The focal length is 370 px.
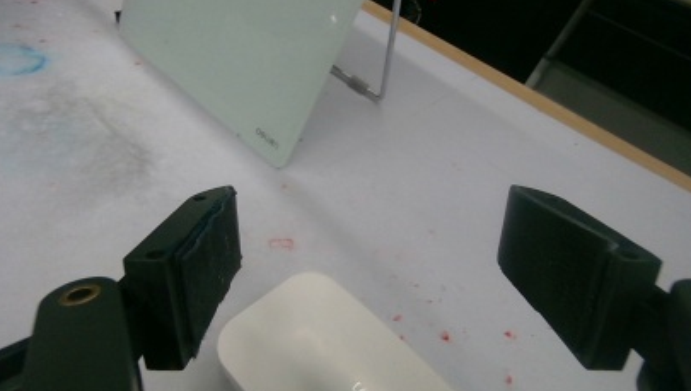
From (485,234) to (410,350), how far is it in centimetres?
11.0

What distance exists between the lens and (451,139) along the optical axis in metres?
0.331

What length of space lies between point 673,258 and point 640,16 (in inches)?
52.94

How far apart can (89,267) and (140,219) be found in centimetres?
3.5

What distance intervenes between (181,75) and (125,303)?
0.861 feet

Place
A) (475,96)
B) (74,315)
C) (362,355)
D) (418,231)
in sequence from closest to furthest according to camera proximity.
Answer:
1. (74,315)
2. (362,355)
3. (418,231)
4. (475,96)

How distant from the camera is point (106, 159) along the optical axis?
221 millimetres

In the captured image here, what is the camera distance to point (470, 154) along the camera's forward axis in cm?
32.2

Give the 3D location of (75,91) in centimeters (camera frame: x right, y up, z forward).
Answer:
(-19.0, 7.3, 25.6)

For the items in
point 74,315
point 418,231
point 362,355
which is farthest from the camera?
point 418,231

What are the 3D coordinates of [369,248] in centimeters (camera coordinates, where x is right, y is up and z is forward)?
(1.5, -3.2, 22.5)

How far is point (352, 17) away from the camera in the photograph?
0.207m

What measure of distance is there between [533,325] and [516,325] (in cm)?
1.1

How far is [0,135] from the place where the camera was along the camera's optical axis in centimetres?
21.5

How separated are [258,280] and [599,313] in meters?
0.156

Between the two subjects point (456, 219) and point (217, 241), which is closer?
point (217, 241)

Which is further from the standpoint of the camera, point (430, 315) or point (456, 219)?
point (456, 219)

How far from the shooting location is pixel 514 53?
1.512 m

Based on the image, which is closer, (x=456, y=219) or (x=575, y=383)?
(x=575, y=383)

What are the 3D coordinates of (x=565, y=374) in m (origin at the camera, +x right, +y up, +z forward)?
(0.119, -0.097, 0.199)

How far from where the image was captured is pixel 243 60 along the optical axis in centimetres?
25.2

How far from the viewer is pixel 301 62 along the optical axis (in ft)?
0.752

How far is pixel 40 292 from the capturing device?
0.530 feet
